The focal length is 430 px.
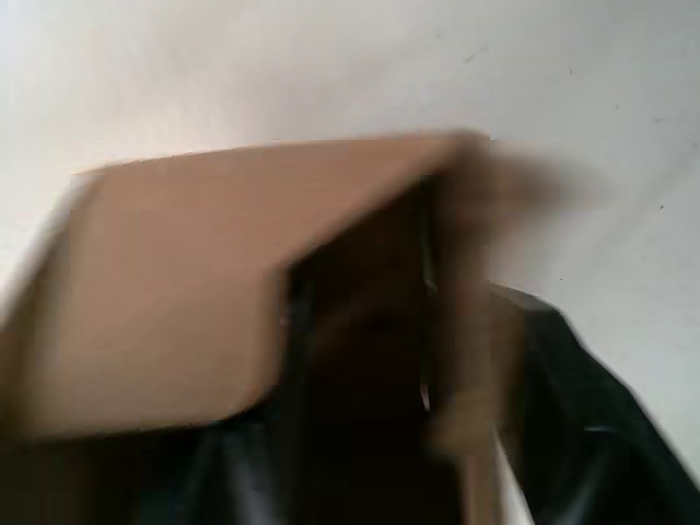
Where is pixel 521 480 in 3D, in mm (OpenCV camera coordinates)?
(24, 31, 61)

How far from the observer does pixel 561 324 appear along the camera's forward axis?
6.1cm

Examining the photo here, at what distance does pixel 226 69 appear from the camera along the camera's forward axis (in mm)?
141

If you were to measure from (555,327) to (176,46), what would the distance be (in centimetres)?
14.1

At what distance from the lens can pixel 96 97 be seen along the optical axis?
0.140 metres

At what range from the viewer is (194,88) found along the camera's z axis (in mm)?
141

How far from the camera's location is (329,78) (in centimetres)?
14.3

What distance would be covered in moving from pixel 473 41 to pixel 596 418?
0.431ft

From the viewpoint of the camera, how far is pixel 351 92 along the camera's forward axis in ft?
0.472

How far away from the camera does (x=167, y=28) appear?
5.45 inches

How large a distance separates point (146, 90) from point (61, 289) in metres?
0.107

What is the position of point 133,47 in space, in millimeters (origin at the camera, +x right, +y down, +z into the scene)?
(-71, -70, 139)

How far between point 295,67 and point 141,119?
0.054 meters

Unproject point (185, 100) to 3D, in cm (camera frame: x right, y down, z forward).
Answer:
(-5.5, -5.4, 14.2)

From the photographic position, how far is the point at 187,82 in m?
0.141

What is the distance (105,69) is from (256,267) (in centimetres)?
12.5

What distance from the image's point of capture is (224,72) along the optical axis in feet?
0.463
